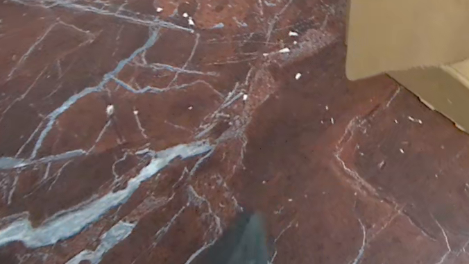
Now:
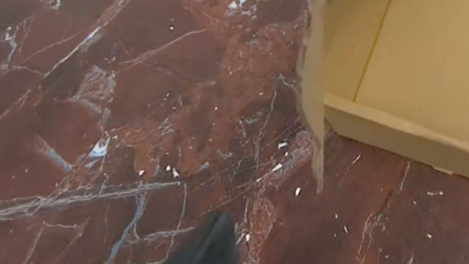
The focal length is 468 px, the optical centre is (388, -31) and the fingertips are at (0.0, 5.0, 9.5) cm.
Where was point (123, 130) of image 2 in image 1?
out of view
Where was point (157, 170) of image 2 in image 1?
[174, 13]
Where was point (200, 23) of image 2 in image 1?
out of view
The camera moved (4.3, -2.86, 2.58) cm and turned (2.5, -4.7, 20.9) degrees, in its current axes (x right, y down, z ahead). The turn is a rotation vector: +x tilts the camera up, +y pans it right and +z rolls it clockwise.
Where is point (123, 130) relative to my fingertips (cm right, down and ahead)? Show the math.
Same point in image 1: out of view, so can't triangulate
Estimated depth ≈ 27.7 cm
Right of the camera ≈ -15.7 cm
Down from the camera ≈ 8.9 cm
Offset = (right, down, depth) - fingertips = (-15.7, 8.9, 27.7) - (0.0, 5.0, 9.5) = (-15.7, 3.9, 18.2) cm
Between the fingers? no
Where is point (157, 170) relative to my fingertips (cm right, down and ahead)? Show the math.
Same point in image 1: (174, 13)
Lens distortion: small
Corrected for the turn = (174, 13) rotated by (-2.5, 4.7, -20.9) degrees = (249, 97)
Parallax in x = 249 - 157 = 92 px
Pixels from centre = 249 - 388 = -139 px
Depth = (focal length * move right - pixels from centre * move ahead) / parallax = (468 * 4.3 - (-139) * 2.58) / 92 = (2012.4 - (-358.62)) / 92 = 2371.02 / 92 = 25.8 cm
Right of the camera ≈ -12.7 cm
Down from the camera ≈ 10.3 cm
Offset = (right, down, depth) - fingertips = (-12.7, 10.3, 25.8) - (0.0, 5.0, 9.5) = (-12.7, 5.3, 16.3) cm
Between the fingers? no
